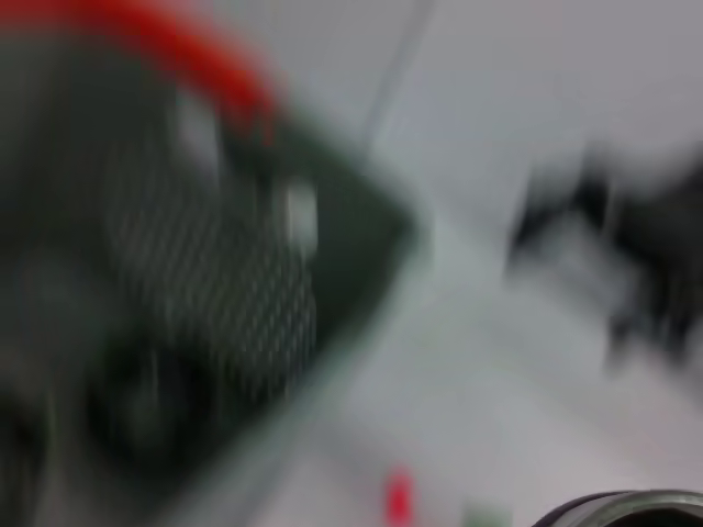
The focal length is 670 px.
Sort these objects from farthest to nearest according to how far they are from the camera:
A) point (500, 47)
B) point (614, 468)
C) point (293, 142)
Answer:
point (500, 47) > point (614, 468) > point (293, 142)

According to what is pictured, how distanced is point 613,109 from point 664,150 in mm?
73

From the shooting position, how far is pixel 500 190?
2.791ft

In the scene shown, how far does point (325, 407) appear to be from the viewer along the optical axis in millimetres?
500

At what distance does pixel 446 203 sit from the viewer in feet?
2.90

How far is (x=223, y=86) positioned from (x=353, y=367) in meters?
0.26

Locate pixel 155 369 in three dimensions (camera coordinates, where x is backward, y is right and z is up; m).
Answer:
(-0.442, -0.124, -0.067)

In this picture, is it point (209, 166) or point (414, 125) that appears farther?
point (414, 125)

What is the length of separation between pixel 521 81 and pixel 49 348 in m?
0.60

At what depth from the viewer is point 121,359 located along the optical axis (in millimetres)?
439

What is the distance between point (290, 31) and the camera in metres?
0.68

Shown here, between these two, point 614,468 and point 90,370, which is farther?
point 614,468

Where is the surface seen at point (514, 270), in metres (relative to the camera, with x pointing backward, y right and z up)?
(-0.826, 0.209, -0.004)

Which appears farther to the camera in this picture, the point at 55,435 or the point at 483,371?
the point at 483,371

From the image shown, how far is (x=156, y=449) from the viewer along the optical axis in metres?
0.40

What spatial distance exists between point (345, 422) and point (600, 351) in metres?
0.40

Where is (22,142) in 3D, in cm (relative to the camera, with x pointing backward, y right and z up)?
(-41.2, -19.6, 7.6)

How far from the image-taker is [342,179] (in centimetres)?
37.7

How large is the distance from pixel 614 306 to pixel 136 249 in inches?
24.31

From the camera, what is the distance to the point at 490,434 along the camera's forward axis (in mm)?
564

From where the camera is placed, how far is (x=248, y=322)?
0.44 metres

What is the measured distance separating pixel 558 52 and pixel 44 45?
22.51 inches

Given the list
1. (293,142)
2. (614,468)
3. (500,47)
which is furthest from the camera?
(500,47)
